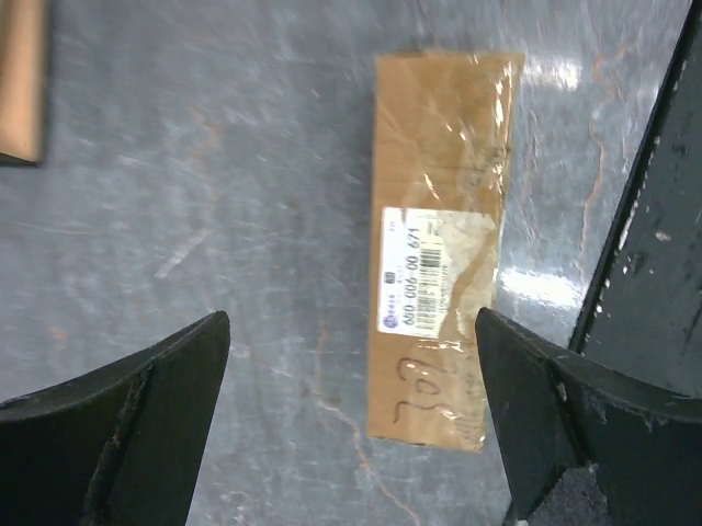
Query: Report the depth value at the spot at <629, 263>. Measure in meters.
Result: Depth: 0.287 meters.
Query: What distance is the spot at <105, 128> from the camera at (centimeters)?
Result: Its depth is about 35.1 centimeters.
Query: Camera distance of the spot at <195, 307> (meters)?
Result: 0.370 meters.
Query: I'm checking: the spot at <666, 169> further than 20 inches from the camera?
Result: No
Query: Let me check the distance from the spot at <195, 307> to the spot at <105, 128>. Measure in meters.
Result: About 0.165 meters apart.
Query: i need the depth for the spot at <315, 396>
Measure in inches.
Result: Close to 14.3 inches.
